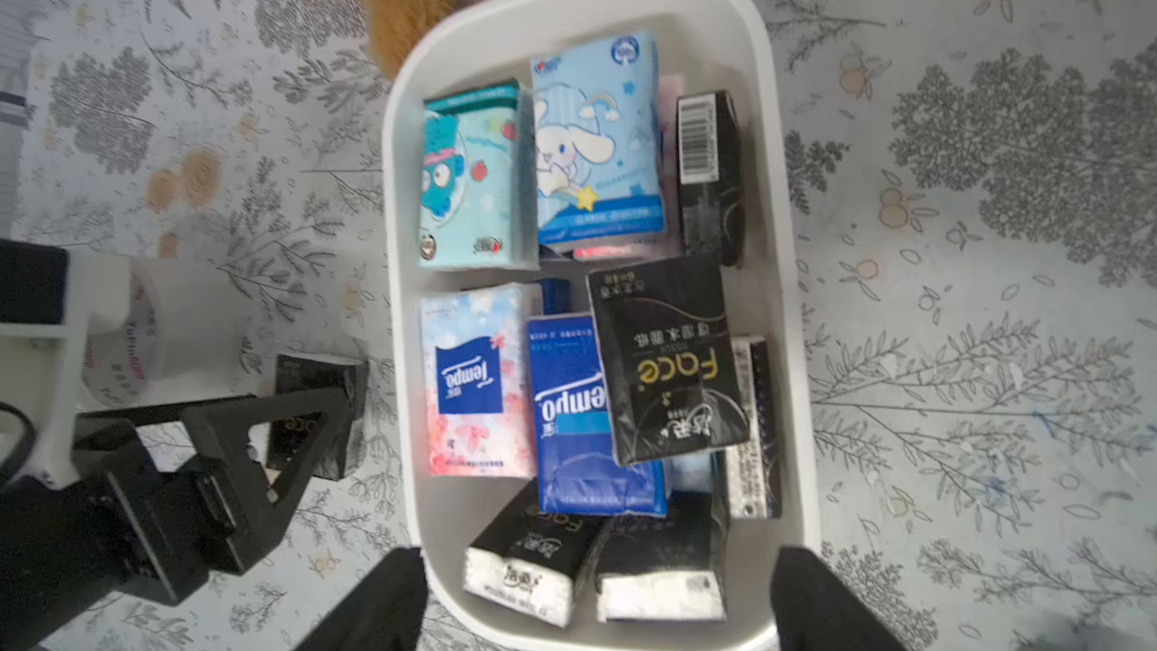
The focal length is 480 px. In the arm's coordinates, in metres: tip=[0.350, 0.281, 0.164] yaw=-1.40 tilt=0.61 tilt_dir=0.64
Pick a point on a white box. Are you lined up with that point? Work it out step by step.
White box: pixel (773, 226)
Where the gripper would land if lowered vertically: (683, 450)
Error right in the image ~ 0.036 m
Error up in the image ~ 0.079 m
Image right, in the arm's axes = (cos(yaw), sin(yaw)) = (cos(-1.40), sin(-1.40)) = (0.170, -0.985)
Image up, in the arm's axes = (-sin(yaw), cos(yaw)) = (0.985, 0.170)
Move = error right * image right + error up * image up = 0.036 * (0.170, -0.985) + 0.079 * (0.985, 0.170) = (0.084, -0.022) m
New position = tip + move = (0.350, 0.281) + (0.084, -0.022) = (0.434, 0.259) m
Length of the move = sqrt(0.084**2 + (-0.022)**2) = 0.087 m
Lined up (within 0.02 m)? 0.087 >= 0.02, so no
